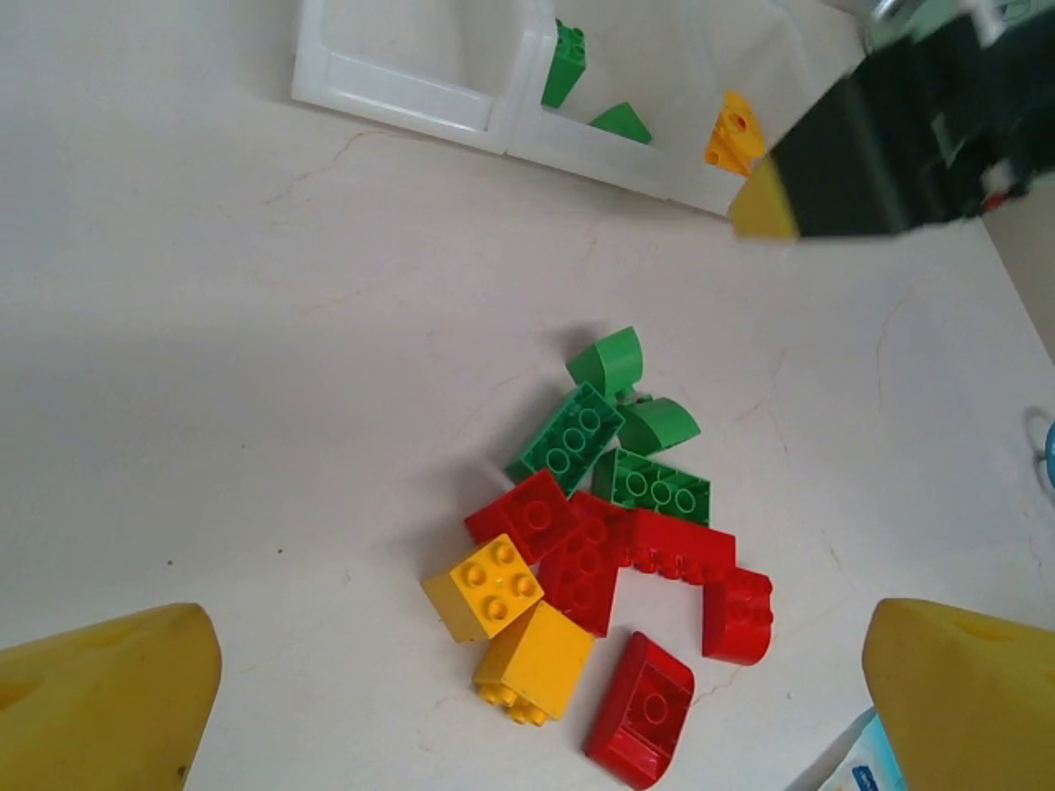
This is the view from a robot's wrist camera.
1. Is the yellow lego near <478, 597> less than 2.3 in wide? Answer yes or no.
Yes.
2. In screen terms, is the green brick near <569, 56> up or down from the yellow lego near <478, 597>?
Up.
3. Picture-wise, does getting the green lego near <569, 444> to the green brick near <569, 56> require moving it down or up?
Up.
